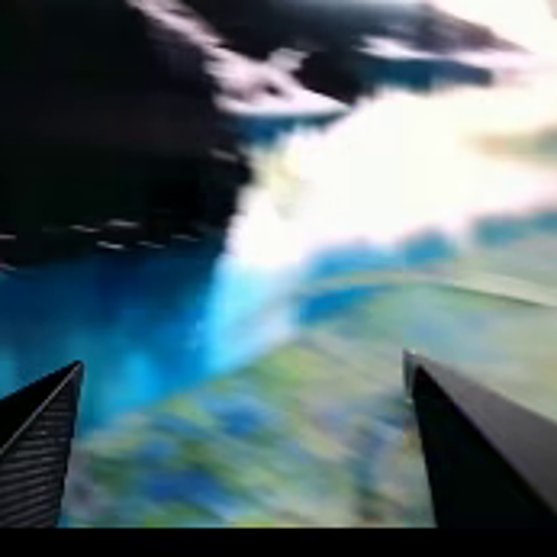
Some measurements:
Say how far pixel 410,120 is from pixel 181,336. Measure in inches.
My estimate is 5.1 in.
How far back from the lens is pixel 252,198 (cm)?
Somewhere near 31.8 cm.
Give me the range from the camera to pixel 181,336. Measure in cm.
Pixel 181,336 sits about 32.3 cm away.
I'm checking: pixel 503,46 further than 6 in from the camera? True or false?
true
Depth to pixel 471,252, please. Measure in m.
Depth: 0.334 m.
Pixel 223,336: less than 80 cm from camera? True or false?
true
